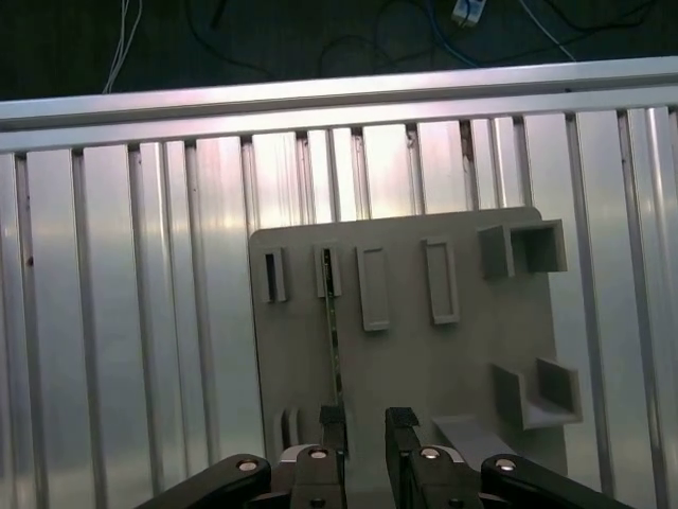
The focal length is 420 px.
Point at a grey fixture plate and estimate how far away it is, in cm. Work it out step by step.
Location: (425, 371)
Endpoints: (258, 366), (553, 341)
Apparent size = √((553 − 258)² + (366 − 341)²) = 296 px
True size ≈ 20.7 cm
Distance from the camera = focal length × true size / apparent size = 420 × 20.7 / 296 = 29.4 cm
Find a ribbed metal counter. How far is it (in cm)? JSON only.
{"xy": [127, 319], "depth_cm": 29.2}
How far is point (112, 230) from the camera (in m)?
0.294
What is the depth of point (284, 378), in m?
0.288
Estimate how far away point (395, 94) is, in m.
0.304
